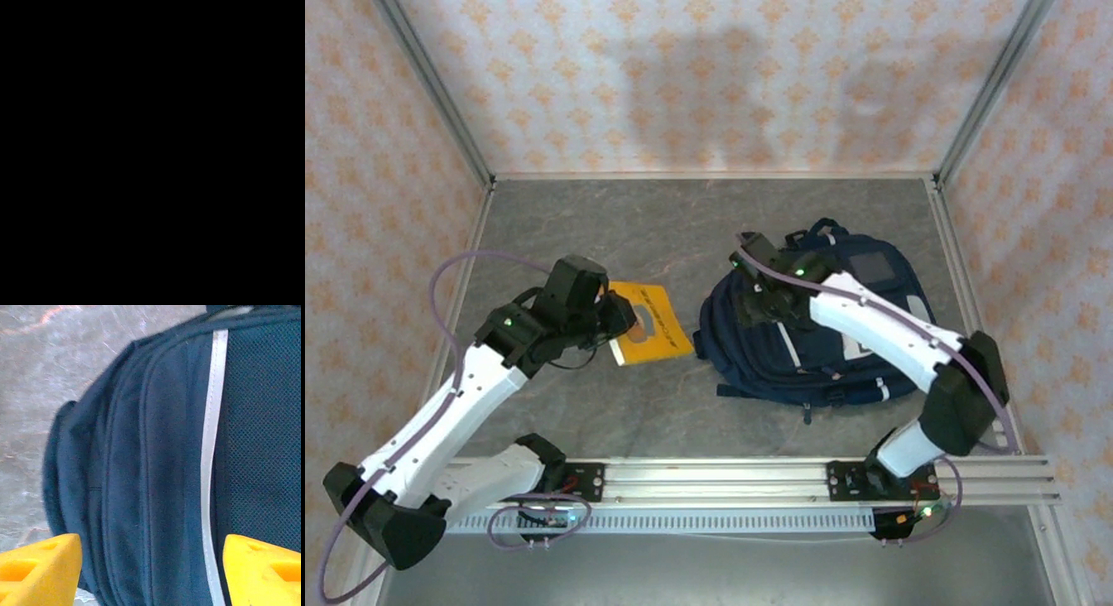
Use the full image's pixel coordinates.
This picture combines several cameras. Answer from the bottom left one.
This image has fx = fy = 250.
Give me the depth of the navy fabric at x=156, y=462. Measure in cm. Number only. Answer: 17.2
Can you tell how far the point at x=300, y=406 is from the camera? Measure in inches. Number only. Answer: 6.3
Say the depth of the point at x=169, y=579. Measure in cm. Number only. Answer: 17.3
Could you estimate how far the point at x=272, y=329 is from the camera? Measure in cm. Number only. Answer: 16.2
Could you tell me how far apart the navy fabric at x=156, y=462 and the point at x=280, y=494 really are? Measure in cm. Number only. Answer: 8.5
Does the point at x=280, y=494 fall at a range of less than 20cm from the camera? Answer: Yes.
